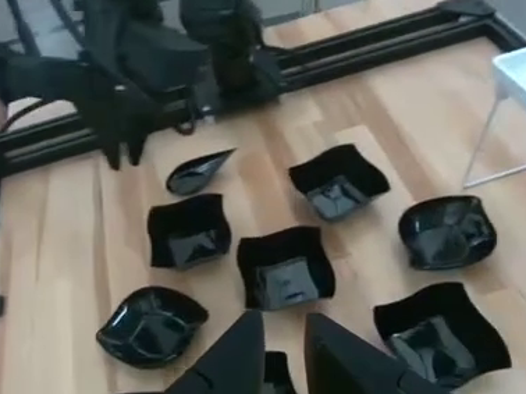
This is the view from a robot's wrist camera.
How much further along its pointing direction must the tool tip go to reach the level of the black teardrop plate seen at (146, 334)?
The black teardrop plate seen at (146, 334) is 28.4 centimeters ahead.
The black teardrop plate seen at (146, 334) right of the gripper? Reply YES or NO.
NO
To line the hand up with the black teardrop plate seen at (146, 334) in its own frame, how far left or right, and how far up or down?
Aligning the claw with the black teardrop plate seen at (146, 334) in the gripper's frame takes 10.1 centimeters left and 17.2 centimeters down.
